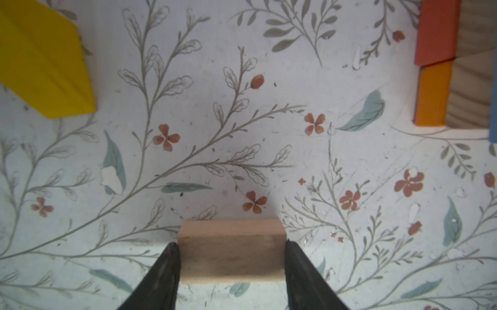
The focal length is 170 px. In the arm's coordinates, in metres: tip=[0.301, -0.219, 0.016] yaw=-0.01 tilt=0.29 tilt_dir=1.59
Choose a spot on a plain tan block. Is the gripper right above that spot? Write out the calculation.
Plain tan block: pixel (228, 251)
Going straight down, the gripper lands at: (232, 253)
Error right in the image ≈ -0.003 m
Error up in the image ≈ 0.002 m
Image right, in the arm's axes = (cos(yaw), sin(yaw)) = (cos(-0.01), sin(-0.01)) = (1.000, -0.010)
Image up, in the arm's axes = (-sin(yaw), cos(yaw)) = (0.010, 1.000)
Move = error right * image right + error up * image up = -0.003 * (1.000, -0.010) + 0.002 * (0.010, 1.000) = (-0.003, 0.002) m
Target = tip + move = (0.301, -0.219) + (-0.003, 0.002) = (0.298, -0.217) m
Length of the move = sqrt((-0.003)^2 + 0.002^2) = 0.004 m
Lined up (within 0.02 m)? 0.004 < 0.02, so yes
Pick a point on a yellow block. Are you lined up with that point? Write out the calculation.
Yellow block: pixel (435, 74)
Going straight down, the gripper lands at: (232, 253)
Error right in the image ≈ 0.100 m
Error up in the image ≈ 0.087 m
Image right, in the arm's axes = (cos(yaw), sin(yaw)) = (cos(-0.01), sin(-0.01)) = (1.000, -0.010)
Image up, in the arm's axes = (-sin(yaw), cos(yaw)) = (0.010, 1.000)
Move = error right * image right + error up * image up = 0.100 * (1.000, -0.010) + 0.087 * (0.010, 1.000) = (0.101, 0.086) m
Target = tip + move = (0.301, -0.219) + (0.101, 0.086) = (0.402, -0.133) m
Length of the move = sqrt(0.101^2 + 0.086^2) = 0.133 m
Lined up (within 0.02 m)? 0.133 >= 0.02, so no
